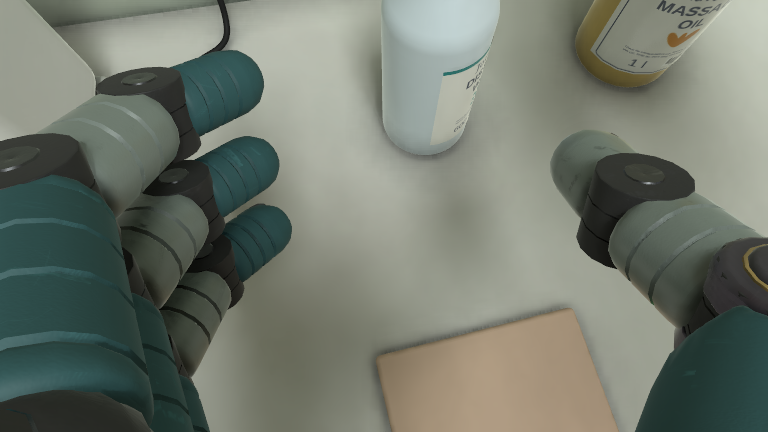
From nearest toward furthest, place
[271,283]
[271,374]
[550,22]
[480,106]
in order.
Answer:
[271,374] → [271,283] → [480,106] → [550,22]

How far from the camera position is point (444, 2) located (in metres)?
0.26

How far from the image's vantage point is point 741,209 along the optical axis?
0.40 meters

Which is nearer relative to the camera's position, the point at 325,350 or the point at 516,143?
the point at 325,350

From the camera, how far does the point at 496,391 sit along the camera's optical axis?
34.0cm

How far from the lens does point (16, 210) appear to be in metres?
0.09

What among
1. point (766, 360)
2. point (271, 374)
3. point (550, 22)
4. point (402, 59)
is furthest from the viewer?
point (550, 22)

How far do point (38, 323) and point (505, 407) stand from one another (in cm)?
32.8

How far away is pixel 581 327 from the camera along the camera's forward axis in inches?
14.44

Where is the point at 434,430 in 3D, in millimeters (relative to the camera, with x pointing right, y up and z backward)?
(36, -154, -332)

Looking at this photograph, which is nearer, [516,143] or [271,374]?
[271,374]

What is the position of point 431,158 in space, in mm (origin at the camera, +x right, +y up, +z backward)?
(43, 52, -416)

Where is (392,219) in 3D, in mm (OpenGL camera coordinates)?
(7, -3, -397)

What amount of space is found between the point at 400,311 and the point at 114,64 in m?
0.36

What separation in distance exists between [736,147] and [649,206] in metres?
0.36

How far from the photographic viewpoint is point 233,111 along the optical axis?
172 mm

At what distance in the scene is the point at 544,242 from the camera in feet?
1.28

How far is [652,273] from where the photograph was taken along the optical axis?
13.8 cm

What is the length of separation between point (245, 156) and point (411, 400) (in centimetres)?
23.1

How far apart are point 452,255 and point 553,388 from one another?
0.12m

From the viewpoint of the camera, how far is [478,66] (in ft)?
1.02

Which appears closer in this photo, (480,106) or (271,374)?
(271,374)

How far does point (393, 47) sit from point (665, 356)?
1.019 feet
